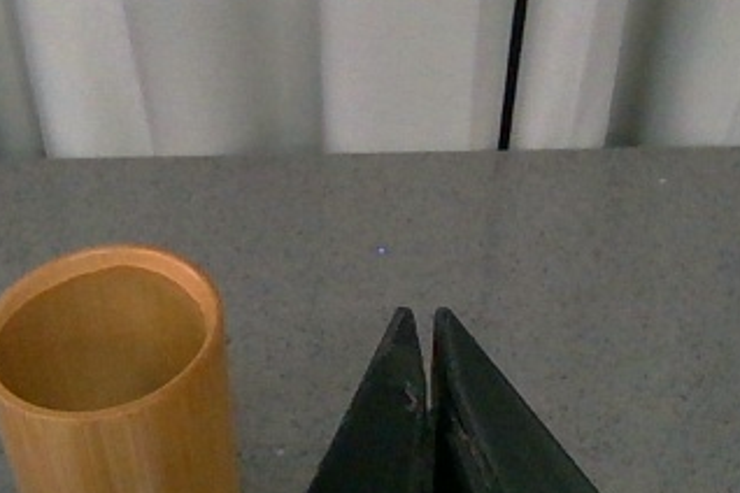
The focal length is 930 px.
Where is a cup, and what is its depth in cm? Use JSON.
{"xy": [101, 356], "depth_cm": 35.1}
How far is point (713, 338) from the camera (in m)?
0.48
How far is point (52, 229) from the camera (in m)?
0.56
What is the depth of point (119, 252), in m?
0.33
